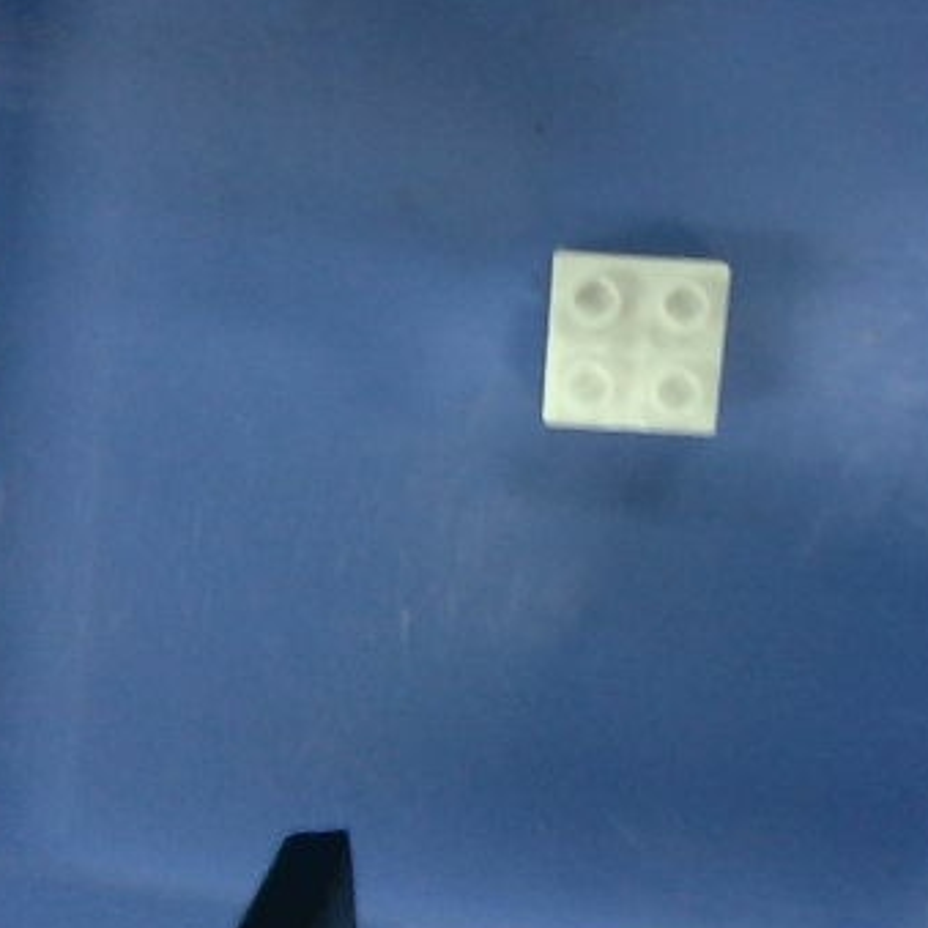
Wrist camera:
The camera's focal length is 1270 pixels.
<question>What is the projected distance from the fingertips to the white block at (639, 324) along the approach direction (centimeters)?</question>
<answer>10.0 cm</answer>
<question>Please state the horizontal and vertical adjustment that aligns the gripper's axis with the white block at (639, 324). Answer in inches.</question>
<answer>left 0.4 in, then up 2.4 in</answer>
